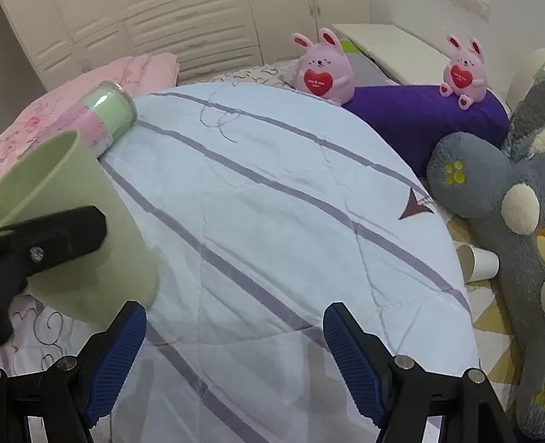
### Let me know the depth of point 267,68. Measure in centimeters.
Looks like 129.0 centimeters.

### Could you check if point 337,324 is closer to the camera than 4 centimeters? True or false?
False

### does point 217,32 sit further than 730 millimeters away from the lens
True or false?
True

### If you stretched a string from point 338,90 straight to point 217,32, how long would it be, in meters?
About 1.444 meters, straight-line.

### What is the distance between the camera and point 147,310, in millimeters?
I'd estimate 150 millimeters.

